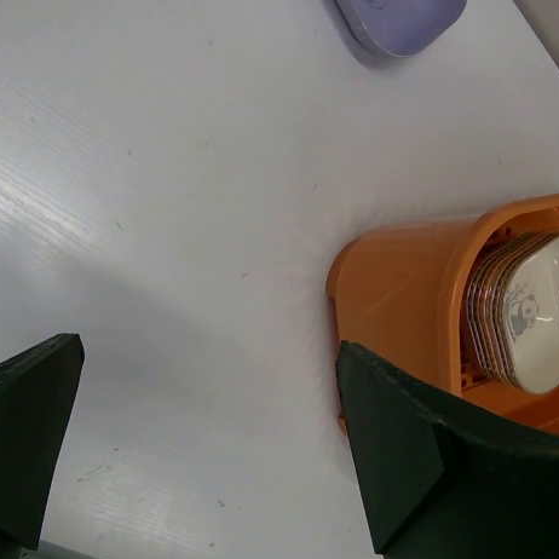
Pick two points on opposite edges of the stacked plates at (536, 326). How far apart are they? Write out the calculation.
Actual span ≈ 15.6 cm
Edges: (518, 236), (549, 390)
Apparent span = √((549 - 518)² + (390 - 236)²) = 157 px
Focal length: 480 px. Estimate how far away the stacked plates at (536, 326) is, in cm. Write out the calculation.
Depth = focal length × actual span / apparent span = 480 × 15.6 / 157 = 47.7 cm
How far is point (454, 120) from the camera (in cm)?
49.8
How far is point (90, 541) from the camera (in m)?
0.391
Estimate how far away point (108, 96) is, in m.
0.356
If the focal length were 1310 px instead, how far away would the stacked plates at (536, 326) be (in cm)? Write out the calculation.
Depth = focal length × actual span / apparent span = 1310 × 15.6 / 157 = 130.2 cm
